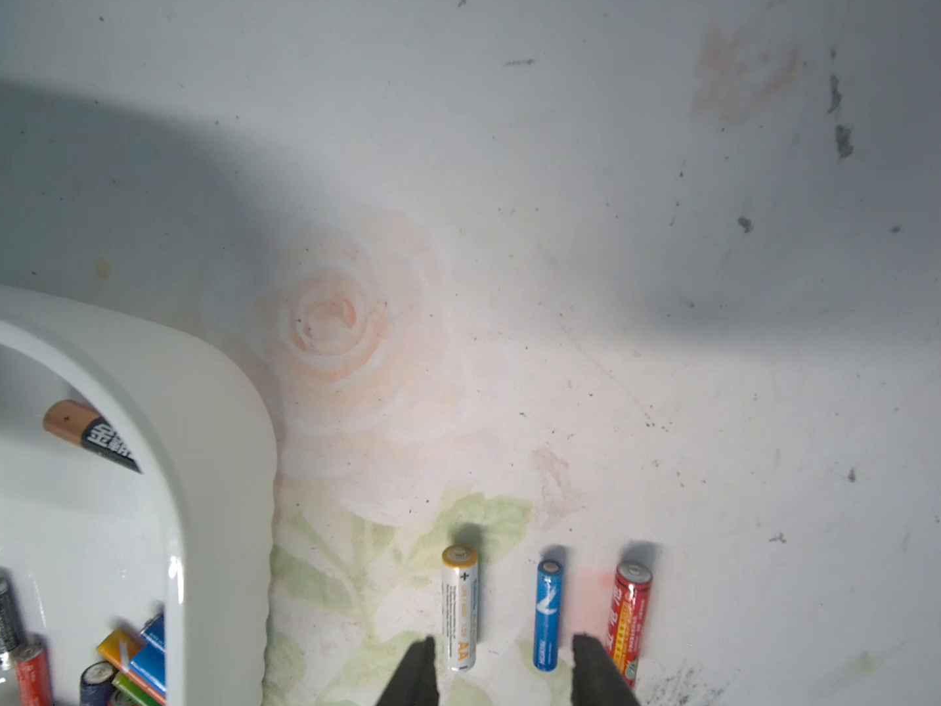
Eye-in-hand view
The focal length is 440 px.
hmm, the blue battery seen at (550, 569)... left of my hand or right?
right
Tell me whether the white battery seen at (458, 556) or the red battery seen at (29, 655) is closer to the end effector's fingertips.
white battery
Advance the TCP 10 cm along its approach direction: would it remain short of the blue battery seen at (550, 569)? Answer yes or no.
no
